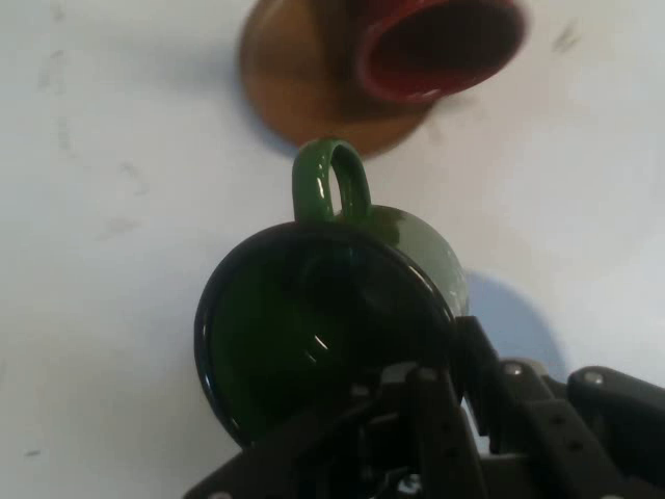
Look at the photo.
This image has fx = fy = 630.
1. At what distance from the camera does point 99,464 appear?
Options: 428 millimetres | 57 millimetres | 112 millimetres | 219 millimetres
428 millimetres
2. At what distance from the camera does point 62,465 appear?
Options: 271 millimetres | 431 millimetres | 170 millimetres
431 millimetres
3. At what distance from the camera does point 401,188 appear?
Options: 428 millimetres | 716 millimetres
428 millimetres
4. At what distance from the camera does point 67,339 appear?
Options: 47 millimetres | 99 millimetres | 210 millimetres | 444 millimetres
444 millimetres
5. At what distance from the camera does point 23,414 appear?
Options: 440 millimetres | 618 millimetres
440 millimetres
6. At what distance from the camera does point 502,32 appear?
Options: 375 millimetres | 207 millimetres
375 millimetres
